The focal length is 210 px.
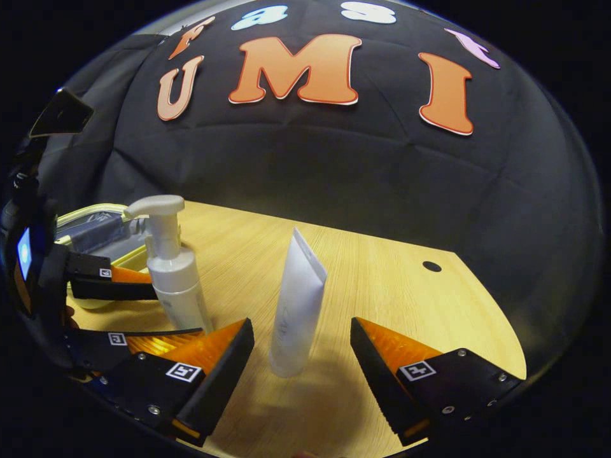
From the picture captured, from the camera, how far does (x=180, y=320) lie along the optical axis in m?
0.146

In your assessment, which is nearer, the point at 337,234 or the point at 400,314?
the point at 400,314

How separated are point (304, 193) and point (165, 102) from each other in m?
0.699

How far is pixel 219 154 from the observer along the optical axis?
55.9cm

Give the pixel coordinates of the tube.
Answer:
[297, 306]

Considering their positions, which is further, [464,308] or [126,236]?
[126,236]

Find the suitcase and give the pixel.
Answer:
(93, 232)

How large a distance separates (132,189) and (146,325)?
0.828 m

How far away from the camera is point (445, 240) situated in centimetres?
50.3

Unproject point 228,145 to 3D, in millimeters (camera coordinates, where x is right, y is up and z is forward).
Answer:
(-227, 286, 535)

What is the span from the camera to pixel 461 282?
357 millimetres

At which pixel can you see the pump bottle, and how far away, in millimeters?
(172, 274), 130 millimeters

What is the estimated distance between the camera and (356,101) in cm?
39.1

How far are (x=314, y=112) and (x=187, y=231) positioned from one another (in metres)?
0.471

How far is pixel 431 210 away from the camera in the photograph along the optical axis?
1.562 feet

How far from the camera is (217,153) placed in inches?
21.91

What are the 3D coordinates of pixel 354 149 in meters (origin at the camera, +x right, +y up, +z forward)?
(0.122, 0.223, 0.458)

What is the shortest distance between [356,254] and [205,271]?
325 mm

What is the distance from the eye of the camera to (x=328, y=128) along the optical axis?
44.8 centimetres
